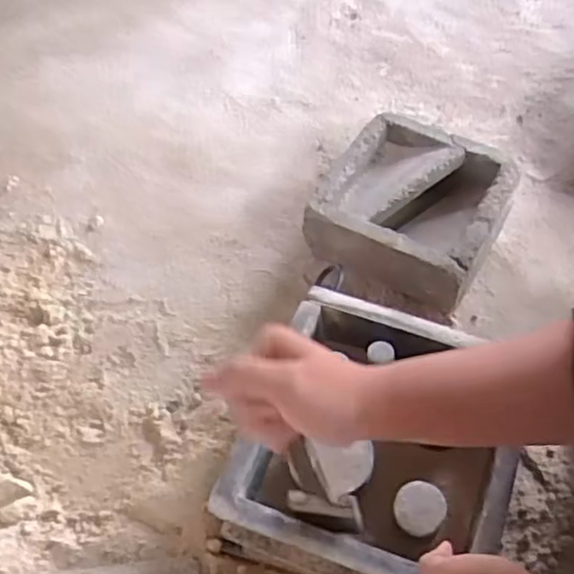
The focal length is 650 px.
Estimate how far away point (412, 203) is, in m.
0.754
